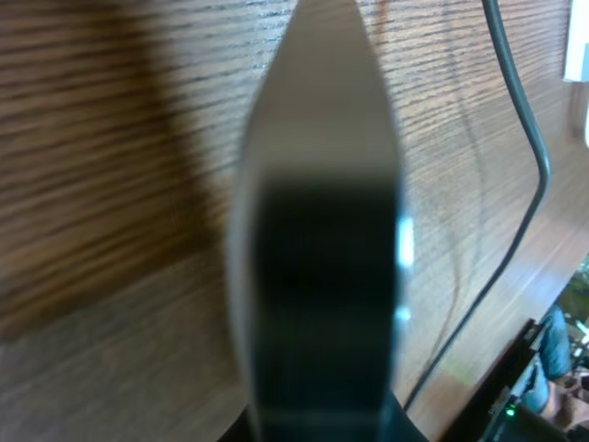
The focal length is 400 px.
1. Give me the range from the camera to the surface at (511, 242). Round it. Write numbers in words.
Thirty centimetres.
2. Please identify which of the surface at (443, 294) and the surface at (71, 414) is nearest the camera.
The surface at (71, 414).
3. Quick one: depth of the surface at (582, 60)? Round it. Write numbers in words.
Twenty-three centimetres.
